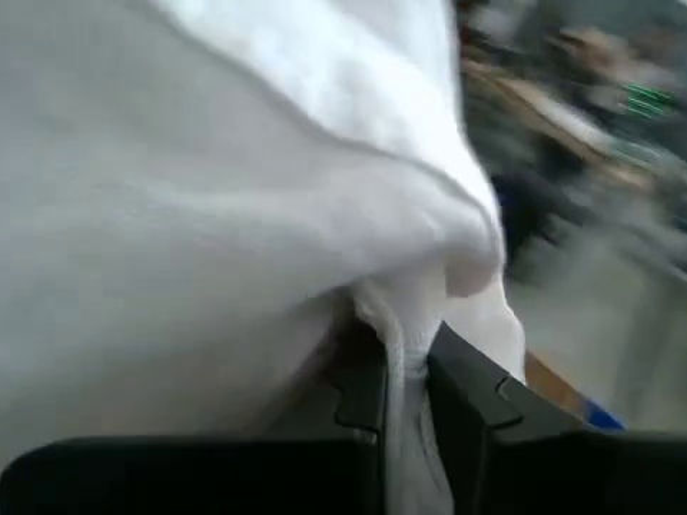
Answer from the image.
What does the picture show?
A black gripper holds a fold of white fabric in front of a blurry, cluttered background.
Depth to the white garment @ <400, 322>, please. Answer in metres. Round it. Format: JSON
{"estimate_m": 0.10}
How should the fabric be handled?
Grip it firmly at a fold and move it slowly so that it doesn't snag or slip out of the jaws.
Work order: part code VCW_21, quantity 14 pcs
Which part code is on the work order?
VCW_21
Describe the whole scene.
A large piece of white cloth fills most of the view, with a fold of it pinched between the dark jaws of a gripper at the bottom. On the right, the background is blurred, with a greyish surface and a jumble of dark and brownish items. A small bit of orange-brown and blue shows just behind the gripper.
